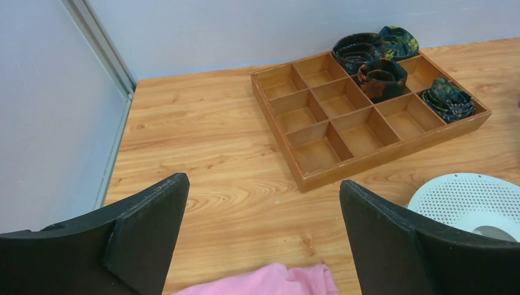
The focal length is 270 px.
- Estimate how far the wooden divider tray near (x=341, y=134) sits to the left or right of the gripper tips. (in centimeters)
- Right 12.5 cm
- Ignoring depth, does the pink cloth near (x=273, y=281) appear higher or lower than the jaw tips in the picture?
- Lower
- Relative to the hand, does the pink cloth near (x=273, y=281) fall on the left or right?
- Right
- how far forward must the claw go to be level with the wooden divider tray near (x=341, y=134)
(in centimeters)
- 22.3 cm
